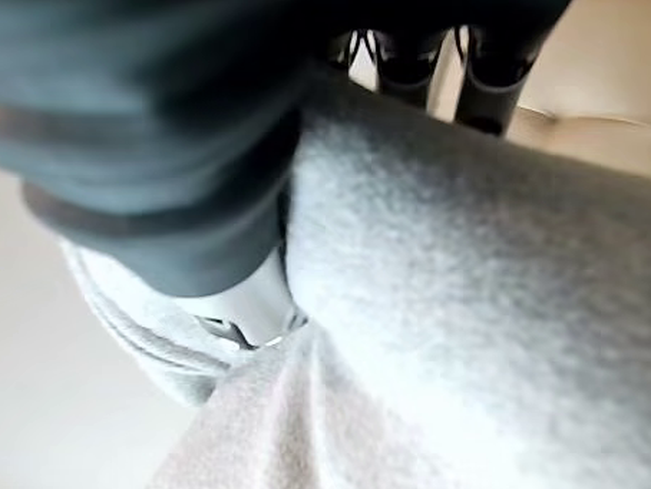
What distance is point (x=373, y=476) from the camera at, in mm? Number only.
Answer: 74
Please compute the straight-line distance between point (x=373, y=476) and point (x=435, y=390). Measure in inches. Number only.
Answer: 0.8
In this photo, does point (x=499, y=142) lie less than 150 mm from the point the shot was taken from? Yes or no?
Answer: yes
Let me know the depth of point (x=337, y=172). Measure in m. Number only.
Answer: 0.079
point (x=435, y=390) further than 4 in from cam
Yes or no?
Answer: no
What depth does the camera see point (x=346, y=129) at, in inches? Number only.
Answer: 3.1
